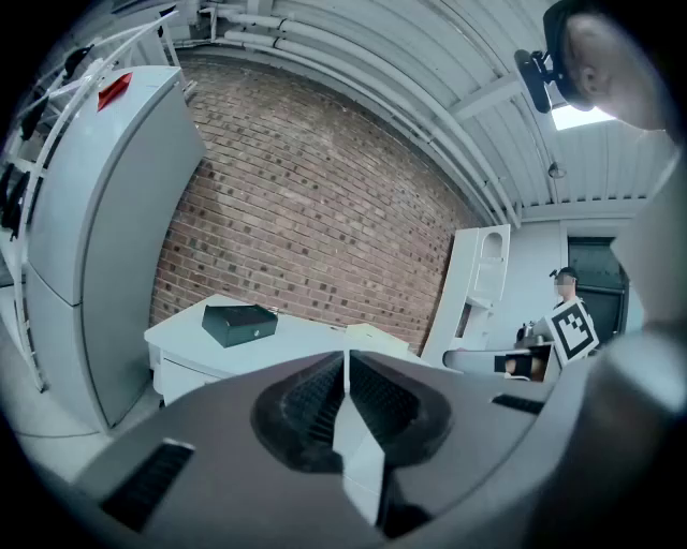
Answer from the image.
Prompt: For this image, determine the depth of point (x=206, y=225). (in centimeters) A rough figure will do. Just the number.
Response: 73

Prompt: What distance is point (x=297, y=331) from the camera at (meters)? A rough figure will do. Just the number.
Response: 0.75

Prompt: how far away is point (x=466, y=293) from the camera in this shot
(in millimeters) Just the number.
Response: 1250

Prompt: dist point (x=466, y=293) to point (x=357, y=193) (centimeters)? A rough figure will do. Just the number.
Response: 126

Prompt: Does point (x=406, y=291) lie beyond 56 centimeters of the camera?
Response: Yes.

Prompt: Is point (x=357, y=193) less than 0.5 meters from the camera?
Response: No.

